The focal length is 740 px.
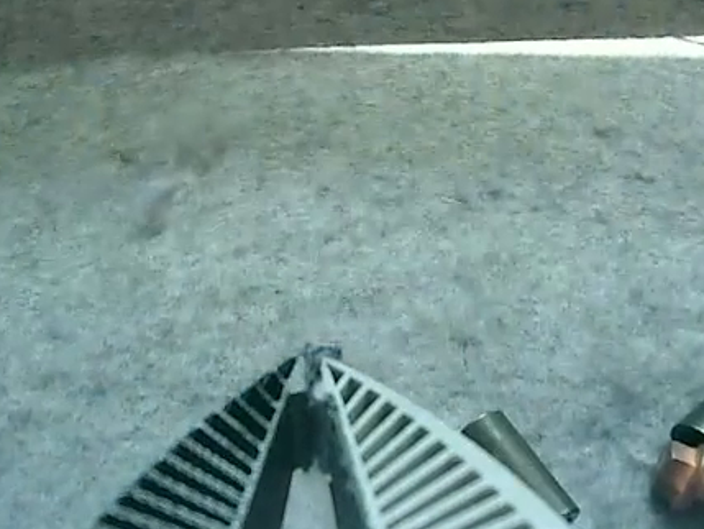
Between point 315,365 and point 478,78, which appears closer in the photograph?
point 315,365

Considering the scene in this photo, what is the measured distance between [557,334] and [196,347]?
11.9 cm

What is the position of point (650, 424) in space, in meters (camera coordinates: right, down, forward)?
(0.089, 0.048, 0.223)

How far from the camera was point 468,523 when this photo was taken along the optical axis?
0.09 m

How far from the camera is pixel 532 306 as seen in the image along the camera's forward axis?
9.95 inches

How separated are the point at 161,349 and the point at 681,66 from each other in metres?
0.27

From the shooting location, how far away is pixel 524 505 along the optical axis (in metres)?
0.09

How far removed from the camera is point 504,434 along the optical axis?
0.677 ft

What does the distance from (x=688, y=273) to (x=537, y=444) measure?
9.0 cm

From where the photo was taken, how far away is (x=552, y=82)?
339mm

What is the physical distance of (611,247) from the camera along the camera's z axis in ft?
0.89

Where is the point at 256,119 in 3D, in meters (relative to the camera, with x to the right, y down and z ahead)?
(-0.042, -0.064, 0.327)

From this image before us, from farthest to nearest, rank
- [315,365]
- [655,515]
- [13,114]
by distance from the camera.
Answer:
[13,114], [655,515], [315,365]

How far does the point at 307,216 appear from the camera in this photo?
28.5 centimetres

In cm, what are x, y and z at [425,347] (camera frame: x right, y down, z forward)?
(2.4, 2.7, 24.3)

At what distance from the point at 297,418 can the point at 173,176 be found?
199 mm

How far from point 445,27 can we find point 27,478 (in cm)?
27.9

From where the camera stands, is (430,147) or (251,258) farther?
(430,147)

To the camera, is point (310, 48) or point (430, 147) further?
point (310, 48)

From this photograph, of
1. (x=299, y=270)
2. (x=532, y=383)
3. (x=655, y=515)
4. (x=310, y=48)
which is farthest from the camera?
(x=310, y=48)

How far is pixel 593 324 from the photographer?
9.74 inches

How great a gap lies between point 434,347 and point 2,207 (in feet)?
0.59

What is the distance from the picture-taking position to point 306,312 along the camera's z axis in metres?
0.25
